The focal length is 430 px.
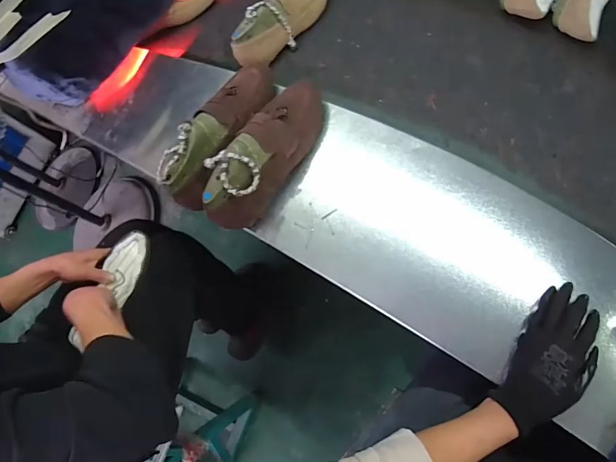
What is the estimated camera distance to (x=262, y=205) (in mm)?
582

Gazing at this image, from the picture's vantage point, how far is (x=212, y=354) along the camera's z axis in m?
1.218

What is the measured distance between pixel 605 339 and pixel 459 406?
206mm

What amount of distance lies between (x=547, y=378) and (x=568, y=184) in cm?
27.9

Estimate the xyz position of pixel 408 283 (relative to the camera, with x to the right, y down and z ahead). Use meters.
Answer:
(0.123, 0.061, 0.505)

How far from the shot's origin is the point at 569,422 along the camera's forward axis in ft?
1.280

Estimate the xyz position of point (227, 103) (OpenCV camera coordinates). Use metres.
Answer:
(-0.113, -0.189, 0.596)

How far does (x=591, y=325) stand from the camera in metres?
0.392

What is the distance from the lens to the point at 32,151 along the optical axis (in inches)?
61.22

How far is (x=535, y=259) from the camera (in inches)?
36.59

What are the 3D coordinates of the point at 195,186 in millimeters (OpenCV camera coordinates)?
(-155, -63, 575)

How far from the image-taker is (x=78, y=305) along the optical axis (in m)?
0.509

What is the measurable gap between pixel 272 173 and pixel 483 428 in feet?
1.344

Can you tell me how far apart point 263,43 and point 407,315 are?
502 millimetres

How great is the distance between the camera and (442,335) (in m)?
0.483

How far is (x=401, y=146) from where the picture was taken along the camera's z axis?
1.868 feet
